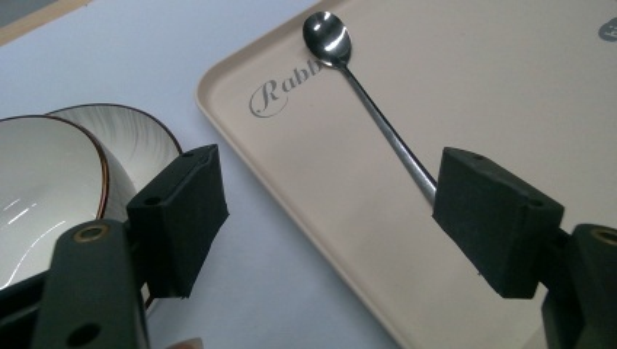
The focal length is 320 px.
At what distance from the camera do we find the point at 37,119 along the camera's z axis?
5.82 inches

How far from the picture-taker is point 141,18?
1.059ft

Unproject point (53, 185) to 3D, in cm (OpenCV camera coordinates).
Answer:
(-13.8, 0.6, 16.9)

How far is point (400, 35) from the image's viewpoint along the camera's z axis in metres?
0.25

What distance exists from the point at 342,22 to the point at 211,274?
225mm

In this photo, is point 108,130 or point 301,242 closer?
point 301,242

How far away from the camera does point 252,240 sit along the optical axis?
18.2 cm

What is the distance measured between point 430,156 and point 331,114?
0.234 feet

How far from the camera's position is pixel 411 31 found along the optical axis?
0.25 meters

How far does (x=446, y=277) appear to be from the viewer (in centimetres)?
15.6

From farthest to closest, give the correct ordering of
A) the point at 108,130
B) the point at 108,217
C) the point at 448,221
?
the point at 108,130 → the point at 108,217 → the point at 448,221

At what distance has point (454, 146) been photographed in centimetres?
19.4

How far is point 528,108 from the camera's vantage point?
201 millimetres

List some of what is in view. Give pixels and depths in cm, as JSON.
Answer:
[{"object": "tray", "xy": [510, 93], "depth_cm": 20.9}, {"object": "spoon", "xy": [379, 115], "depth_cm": 21.3}]

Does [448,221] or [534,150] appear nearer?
[448,221]

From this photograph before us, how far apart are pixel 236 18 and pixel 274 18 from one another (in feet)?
0.12

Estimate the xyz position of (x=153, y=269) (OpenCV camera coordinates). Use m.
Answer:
(-0.038, 0.023, 0.077)

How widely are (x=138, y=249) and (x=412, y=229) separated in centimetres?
13.6
